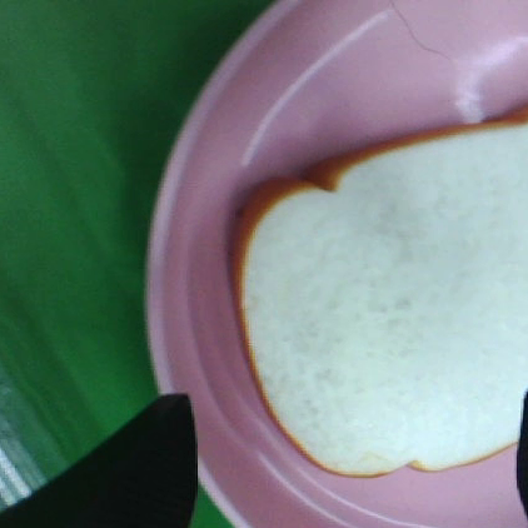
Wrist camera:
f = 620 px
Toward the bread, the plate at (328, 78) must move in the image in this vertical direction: down.
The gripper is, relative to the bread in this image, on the left.
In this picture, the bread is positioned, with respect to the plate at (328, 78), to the right.
